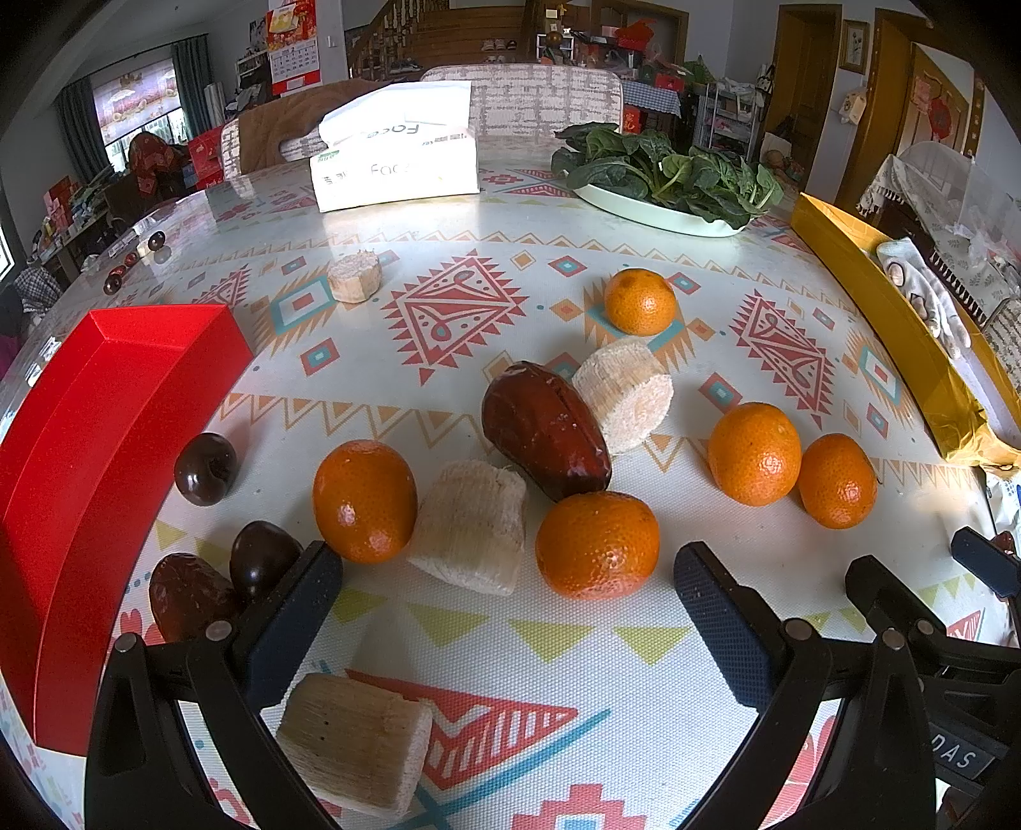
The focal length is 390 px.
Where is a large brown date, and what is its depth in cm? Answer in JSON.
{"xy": [536, 419], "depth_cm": 10.9}
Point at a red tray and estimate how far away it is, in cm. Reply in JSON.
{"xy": [175, 373], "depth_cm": 11.8}
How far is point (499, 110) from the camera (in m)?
0.56
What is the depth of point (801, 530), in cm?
11.2
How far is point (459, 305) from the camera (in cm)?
18.2
